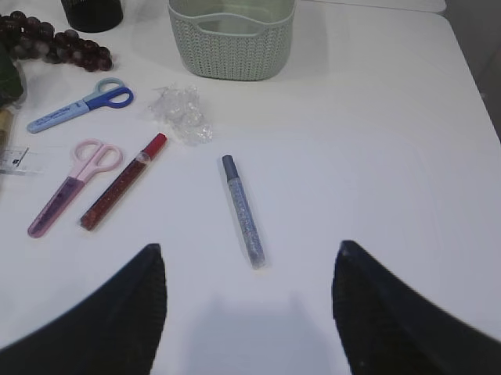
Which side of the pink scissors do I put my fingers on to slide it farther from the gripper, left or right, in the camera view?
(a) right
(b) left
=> a
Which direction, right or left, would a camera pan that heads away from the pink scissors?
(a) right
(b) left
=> a
